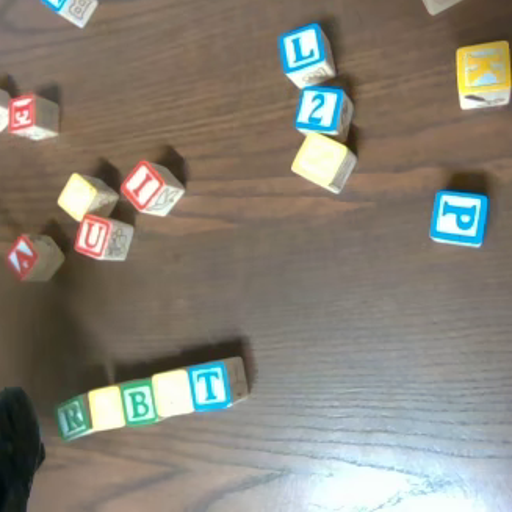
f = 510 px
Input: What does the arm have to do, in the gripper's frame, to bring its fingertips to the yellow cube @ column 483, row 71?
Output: 4.8 inches to the right / 1.2 inches up / 9.7 inches forward
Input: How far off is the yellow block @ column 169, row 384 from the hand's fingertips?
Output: 11.4 inches
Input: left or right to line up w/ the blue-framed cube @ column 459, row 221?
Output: right
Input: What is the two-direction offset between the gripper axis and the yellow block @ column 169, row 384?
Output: 3.1 inches to the left / 7.1 inches down
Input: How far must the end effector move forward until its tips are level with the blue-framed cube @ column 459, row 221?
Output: 8.1 inches
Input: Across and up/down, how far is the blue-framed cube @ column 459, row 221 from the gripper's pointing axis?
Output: 4.2 inches to the right / 2.0 inches down
